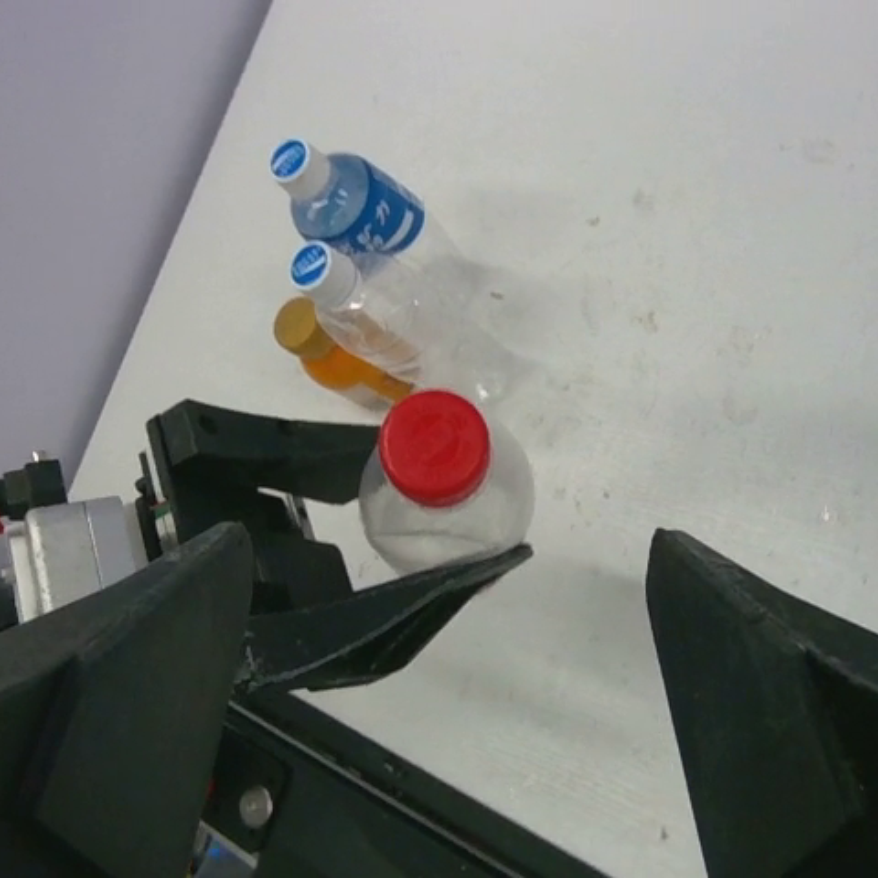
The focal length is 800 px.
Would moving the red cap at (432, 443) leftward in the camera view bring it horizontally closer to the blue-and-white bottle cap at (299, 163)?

yes

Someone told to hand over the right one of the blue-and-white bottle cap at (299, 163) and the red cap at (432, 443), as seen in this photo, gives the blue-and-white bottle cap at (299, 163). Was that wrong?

yes

